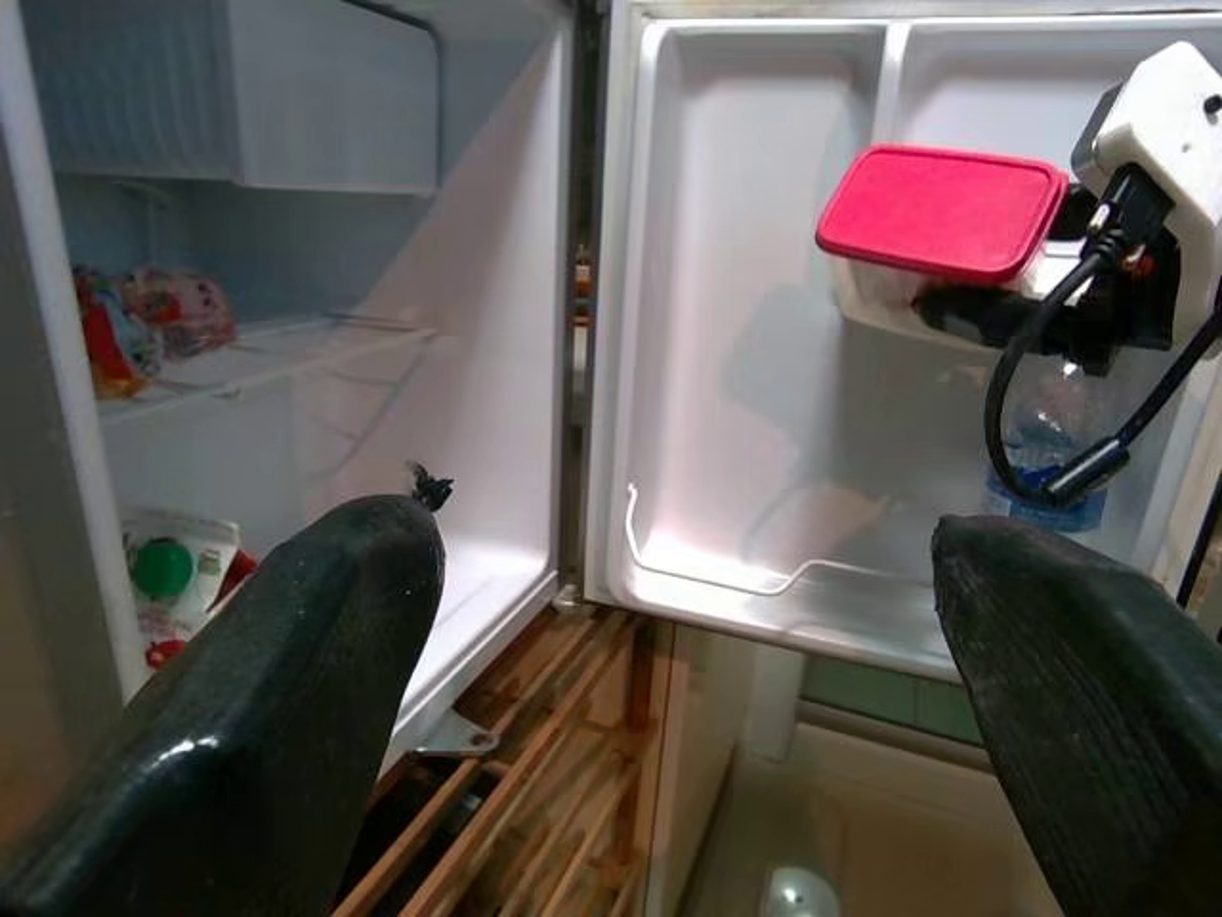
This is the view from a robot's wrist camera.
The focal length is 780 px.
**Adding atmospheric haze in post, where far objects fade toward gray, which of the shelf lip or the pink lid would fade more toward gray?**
The shelf lip.

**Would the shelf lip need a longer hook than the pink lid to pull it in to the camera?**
Yes.

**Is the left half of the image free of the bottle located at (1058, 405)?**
Yes.

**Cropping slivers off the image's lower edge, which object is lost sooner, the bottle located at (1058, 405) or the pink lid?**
The bottle.

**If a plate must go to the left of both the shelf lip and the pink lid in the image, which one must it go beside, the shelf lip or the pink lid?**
The shelf lip.

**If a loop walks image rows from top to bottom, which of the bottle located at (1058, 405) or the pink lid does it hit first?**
The pink lid.

